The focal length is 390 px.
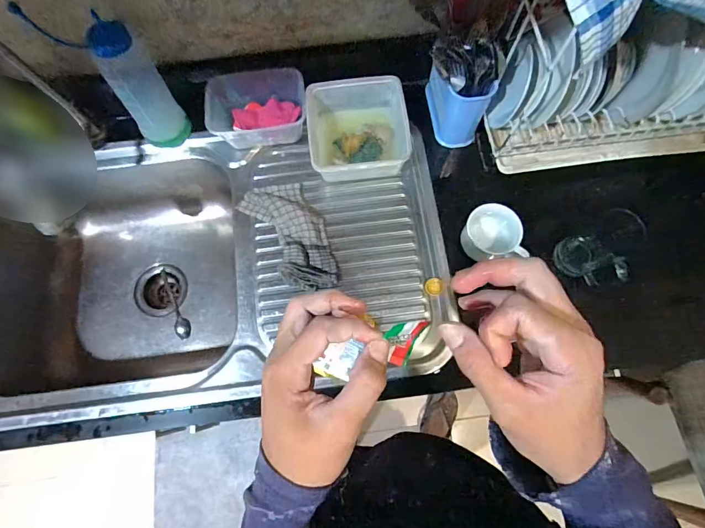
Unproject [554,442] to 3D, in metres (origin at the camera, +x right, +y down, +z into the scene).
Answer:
(0.119, 0.104, 0.228)

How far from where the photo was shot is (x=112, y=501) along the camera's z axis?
183.6cm

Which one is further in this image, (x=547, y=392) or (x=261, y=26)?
(x=261, y=26)

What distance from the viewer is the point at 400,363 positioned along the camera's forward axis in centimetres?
28.8

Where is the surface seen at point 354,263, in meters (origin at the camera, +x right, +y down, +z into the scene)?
(0.004, 0.000, 0.681)

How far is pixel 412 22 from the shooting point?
2.172 ft

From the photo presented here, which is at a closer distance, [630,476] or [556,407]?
[556,407]

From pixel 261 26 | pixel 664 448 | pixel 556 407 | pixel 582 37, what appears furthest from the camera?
pixel 664 448

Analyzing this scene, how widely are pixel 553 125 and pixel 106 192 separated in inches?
36.98

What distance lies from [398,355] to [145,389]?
528 millimetres

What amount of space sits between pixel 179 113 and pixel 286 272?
369 millimetres

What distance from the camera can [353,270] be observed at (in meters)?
0.68

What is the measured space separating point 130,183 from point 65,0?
1.318 feet

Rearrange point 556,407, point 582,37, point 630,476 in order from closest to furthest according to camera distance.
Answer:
point 556,407
point 630,476
point 582,37

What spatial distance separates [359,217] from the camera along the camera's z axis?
711 millimetres

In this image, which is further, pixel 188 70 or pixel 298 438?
pixel 188 70

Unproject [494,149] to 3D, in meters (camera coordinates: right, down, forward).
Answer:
(0.251, -0.203, 0.689)

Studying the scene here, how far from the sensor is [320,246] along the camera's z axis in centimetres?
67.8

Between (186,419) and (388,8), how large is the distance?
76.1 centimetres

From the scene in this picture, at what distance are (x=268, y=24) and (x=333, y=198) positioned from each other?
0.30 m

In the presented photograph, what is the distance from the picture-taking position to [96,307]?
87.5cm

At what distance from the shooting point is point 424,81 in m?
0.74

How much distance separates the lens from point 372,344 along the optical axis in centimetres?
25.7
